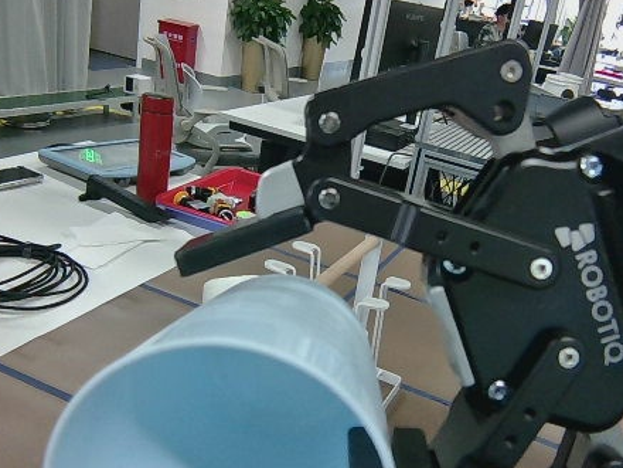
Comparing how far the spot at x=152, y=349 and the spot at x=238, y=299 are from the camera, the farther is the spot at x=238, y=299.
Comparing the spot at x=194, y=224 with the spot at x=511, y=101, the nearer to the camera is the spot at x=511, y=101.
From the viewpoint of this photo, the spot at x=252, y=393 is 20.8 centimetres away.
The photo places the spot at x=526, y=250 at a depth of 16.9 centimetres.
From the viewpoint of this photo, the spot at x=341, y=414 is 19.9 centimetres away.
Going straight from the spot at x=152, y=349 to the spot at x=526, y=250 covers 9.7 centimetres.
